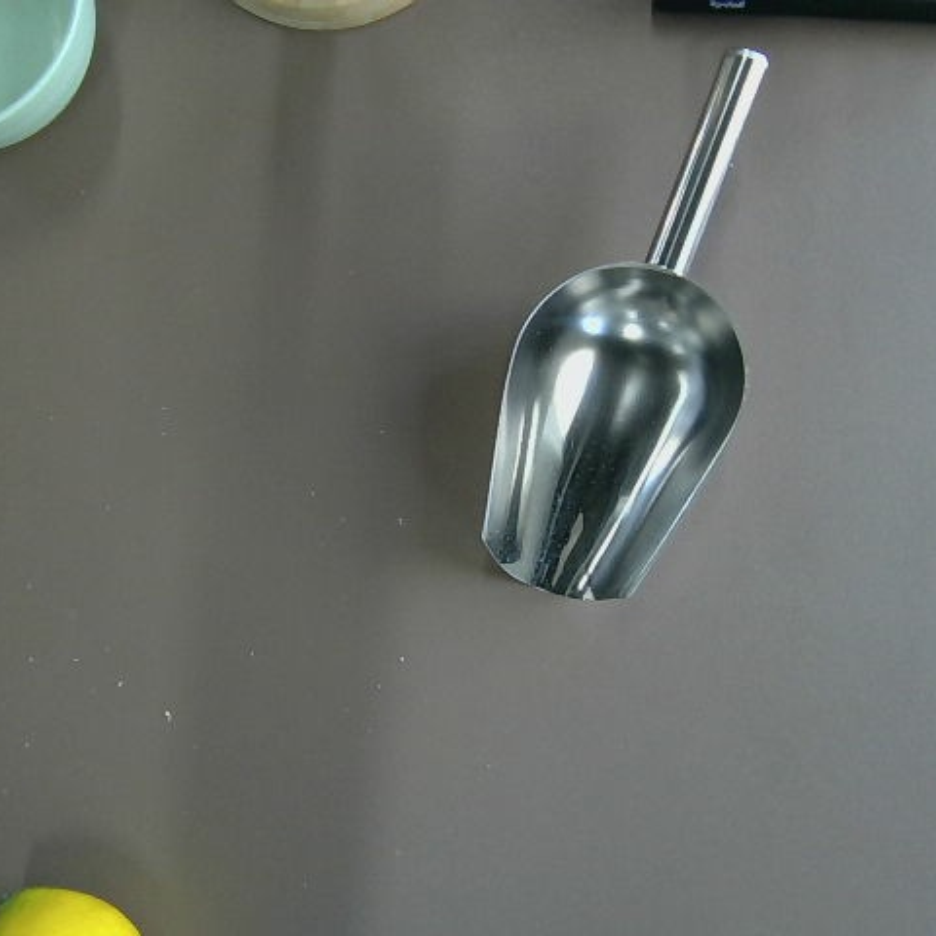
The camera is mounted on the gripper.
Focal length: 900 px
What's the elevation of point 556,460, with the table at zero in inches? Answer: 0.9 inches
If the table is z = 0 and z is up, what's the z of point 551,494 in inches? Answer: 0.8 inches
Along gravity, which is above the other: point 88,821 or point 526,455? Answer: point 526,455
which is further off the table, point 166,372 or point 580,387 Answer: point 580,387
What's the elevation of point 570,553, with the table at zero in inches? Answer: 0.7 inches
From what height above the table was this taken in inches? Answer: 16.6 inches
